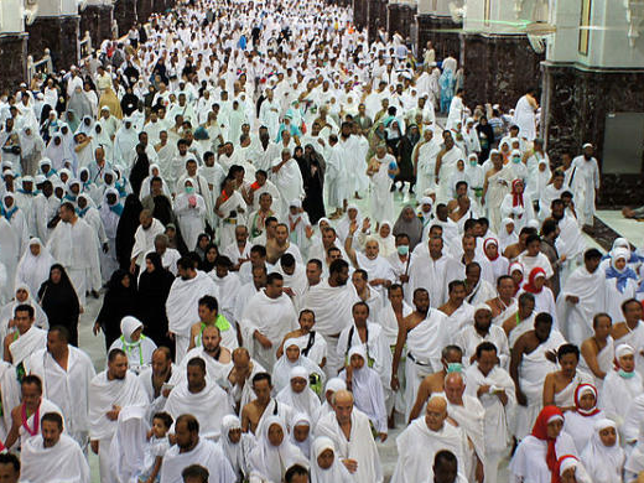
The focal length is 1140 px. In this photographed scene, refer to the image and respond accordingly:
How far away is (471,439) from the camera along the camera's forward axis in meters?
6.84

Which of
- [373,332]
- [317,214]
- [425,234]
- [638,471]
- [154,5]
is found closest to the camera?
[638,471]

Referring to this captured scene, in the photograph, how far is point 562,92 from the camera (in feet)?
52.9

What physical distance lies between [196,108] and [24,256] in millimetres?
8253

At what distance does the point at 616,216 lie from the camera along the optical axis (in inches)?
595

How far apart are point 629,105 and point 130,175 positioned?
21.7ft

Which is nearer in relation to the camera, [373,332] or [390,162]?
[373,332]

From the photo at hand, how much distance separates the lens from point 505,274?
9.13 m

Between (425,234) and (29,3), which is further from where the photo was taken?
(29,3)

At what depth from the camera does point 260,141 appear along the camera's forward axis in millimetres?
14135

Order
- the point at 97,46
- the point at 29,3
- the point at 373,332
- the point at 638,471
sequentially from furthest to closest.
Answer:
the point at 97,46
the point at 29,3
the point at 373,332
the point at 638,471

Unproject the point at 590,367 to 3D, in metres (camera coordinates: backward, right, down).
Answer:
(-7.38, 1.68, 0.79)

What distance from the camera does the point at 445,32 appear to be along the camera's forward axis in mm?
26491

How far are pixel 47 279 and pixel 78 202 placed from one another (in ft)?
5.50

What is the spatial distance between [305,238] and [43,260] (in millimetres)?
2882

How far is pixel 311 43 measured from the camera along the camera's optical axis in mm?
33164

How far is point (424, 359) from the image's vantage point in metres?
7.95

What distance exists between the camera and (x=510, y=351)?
7.75 metres

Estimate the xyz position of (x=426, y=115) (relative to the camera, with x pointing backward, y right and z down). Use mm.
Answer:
(-16680, 1497, -1811)

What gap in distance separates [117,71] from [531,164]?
44.4 feet

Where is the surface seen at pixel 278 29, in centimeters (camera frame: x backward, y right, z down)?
(-4125, -159, -765)

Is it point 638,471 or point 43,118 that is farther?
point 43,118

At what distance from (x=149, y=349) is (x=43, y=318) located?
1262 mm
